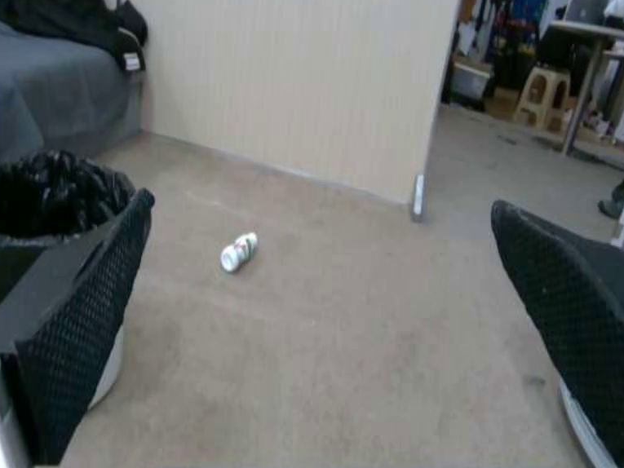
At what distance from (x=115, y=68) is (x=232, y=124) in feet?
1.558

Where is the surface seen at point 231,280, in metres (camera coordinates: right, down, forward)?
(-0.204, 0.087, 1.016)

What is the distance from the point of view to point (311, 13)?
152.2 centimetres

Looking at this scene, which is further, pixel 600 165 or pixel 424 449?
pixel 600 165

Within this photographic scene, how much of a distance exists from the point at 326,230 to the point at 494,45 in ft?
18.627

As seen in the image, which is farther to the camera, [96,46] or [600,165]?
[600,165]

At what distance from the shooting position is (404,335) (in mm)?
983

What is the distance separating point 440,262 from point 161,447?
97.7 cm

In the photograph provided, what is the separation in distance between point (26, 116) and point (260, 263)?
2.176ft

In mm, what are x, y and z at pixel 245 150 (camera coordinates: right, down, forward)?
(-285, -267, 1703)

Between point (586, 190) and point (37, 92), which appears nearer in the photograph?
point (37, 92)

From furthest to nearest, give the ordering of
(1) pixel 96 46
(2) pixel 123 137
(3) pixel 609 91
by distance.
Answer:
(3) pixel 609 91
(2) pixel 123 137
(1) pixel 96 46

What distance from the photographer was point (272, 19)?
154.3 cm

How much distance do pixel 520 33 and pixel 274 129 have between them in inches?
228.95

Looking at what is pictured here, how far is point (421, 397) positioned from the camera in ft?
2.710

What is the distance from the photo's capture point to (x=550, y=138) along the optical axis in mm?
3791

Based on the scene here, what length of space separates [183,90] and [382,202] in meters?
0.895

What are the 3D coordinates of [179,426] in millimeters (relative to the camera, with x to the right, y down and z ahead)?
(-219, 237, 659)

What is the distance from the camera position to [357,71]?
1.564 metres

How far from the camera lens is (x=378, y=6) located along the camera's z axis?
1492 mm

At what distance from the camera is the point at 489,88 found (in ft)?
15.320

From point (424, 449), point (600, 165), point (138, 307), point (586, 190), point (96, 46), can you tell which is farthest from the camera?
point (600, 165)

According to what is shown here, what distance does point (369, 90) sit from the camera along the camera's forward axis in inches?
62.17
